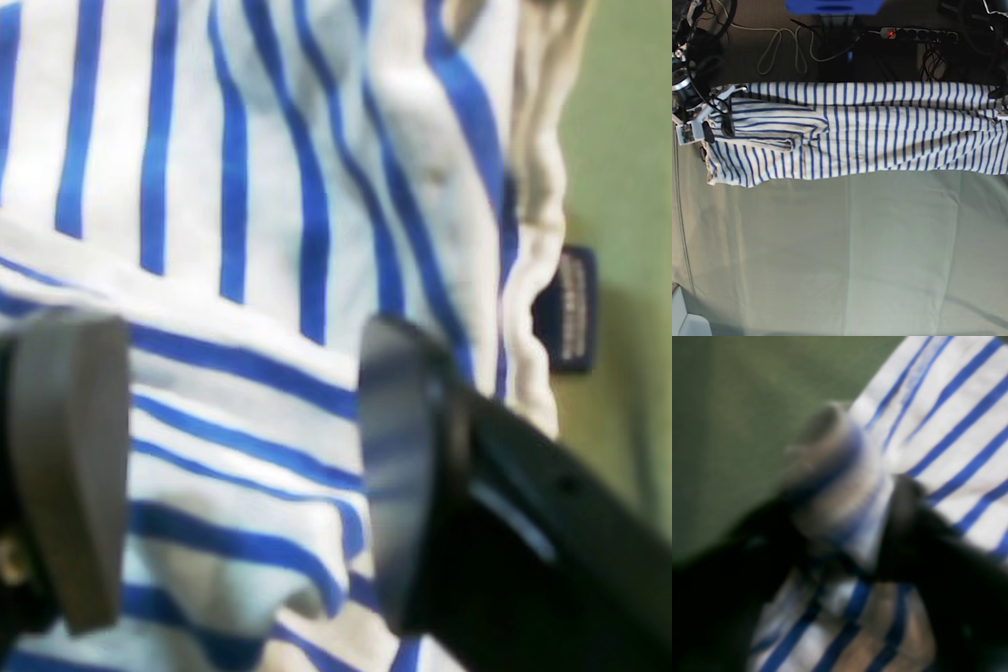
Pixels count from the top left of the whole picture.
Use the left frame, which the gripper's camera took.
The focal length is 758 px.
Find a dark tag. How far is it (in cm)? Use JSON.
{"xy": [570, 308], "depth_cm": 18.5}
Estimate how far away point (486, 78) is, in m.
0.13
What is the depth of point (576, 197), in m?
0.19
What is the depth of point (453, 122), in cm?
12.6
